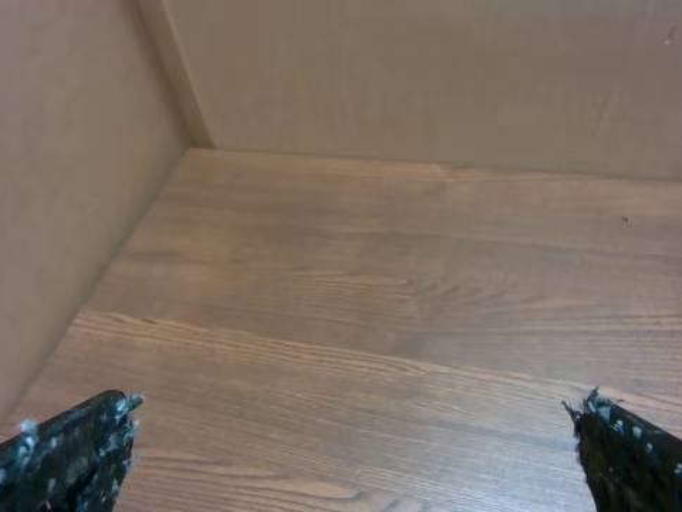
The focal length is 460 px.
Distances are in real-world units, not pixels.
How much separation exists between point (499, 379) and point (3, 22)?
72.1cm

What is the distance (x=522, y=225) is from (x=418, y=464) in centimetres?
38.6

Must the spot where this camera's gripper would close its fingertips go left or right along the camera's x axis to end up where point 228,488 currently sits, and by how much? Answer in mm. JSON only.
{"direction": "left", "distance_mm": 128}

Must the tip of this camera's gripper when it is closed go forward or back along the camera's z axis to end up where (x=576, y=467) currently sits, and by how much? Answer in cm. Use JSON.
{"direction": "forward", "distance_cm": 38.1}

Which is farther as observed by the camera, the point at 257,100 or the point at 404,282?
the point at 257,100

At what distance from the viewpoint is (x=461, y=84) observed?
2.249 feet

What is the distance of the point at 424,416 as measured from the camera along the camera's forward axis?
532 millimetres

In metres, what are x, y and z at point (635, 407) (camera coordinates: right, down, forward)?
(0.335, 0.172, 0.505)

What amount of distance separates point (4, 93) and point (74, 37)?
141 millimetres

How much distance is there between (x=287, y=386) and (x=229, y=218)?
32.5 centimetres

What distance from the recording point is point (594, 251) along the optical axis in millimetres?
645

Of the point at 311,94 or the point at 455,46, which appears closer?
the point at 455,46

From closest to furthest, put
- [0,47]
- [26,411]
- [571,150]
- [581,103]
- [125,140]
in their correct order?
[0,47] < [26,411] < [581,103] < [571,150] < [125,140]

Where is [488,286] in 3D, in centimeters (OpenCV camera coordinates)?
(20.4, 4.2, 63.2)

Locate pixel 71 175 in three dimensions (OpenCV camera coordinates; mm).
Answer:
(-383, -115, 674)

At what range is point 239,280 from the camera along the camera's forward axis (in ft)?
2.274

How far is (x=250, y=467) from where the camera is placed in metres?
0.524

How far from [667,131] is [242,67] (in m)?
0.663

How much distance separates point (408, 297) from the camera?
637 mm

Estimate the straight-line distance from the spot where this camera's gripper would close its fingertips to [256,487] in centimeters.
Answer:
47.8

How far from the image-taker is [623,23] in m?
0.566

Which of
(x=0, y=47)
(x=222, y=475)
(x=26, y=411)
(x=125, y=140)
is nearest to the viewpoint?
(x=222, y=475)

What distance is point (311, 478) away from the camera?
507 millimetres

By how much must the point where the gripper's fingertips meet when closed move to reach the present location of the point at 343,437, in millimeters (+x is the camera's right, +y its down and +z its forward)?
(-1, 174, 435)

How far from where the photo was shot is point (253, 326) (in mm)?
641

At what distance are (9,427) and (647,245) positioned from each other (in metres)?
0.889

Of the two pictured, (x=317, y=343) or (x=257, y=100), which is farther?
(x=257, y=100)
